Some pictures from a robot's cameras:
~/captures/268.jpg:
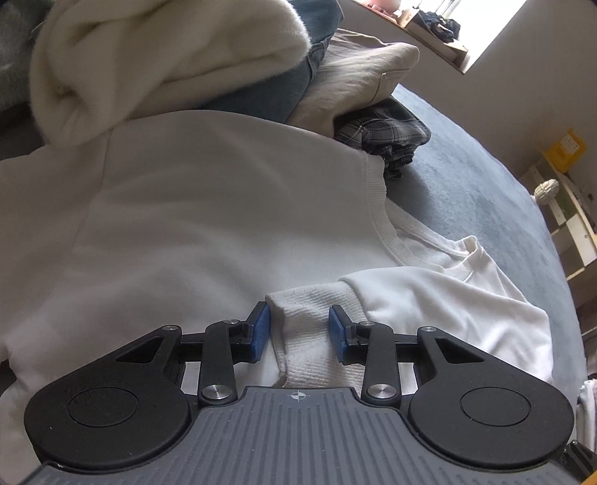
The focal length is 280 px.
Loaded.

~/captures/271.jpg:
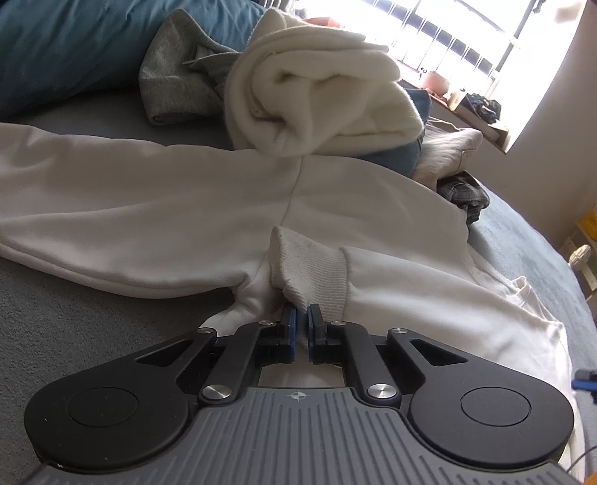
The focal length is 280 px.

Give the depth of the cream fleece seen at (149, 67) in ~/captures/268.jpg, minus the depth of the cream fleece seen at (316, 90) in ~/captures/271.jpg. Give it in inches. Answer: -4.4 in.
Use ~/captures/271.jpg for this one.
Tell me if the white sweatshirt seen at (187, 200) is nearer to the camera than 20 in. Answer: Yes.
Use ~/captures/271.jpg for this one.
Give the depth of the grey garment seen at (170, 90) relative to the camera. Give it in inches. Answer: 9.7 in.
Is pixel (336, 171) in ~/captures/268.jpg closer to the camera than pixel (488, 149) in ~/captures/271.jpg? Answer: Yes.
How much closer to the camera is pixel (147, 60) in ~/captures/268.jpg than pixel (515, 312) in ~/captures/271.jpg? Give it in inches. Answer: 5.1 in.
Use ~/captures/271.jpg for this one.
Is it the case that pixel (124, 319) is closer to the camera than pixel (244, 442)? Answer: No.
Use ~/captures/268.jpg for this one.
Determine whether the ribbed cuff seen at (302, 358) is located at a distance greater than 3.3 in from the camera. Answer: Yes.
